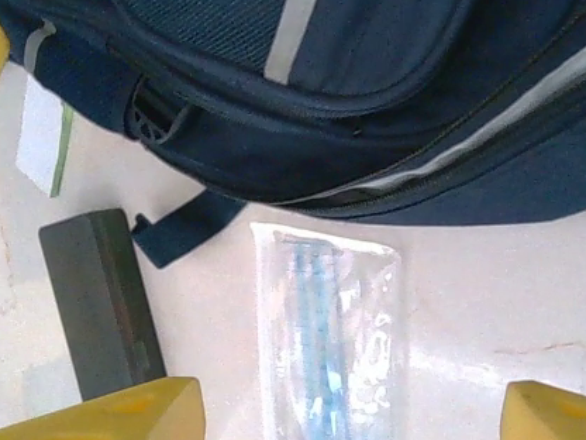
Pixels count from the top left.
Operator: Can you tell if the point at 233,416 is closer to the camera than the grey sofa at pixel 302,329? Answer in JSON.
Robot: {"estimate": null}
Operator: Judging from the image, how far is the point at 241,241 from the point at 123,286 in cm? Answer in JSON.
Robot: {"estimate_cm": 10.4}
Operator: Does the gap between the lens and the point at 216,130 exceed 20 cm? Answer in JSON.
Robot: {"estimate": true}
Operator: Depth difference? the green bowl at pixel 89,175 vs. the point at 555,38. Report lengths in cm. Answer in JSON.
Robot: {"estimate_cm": null}
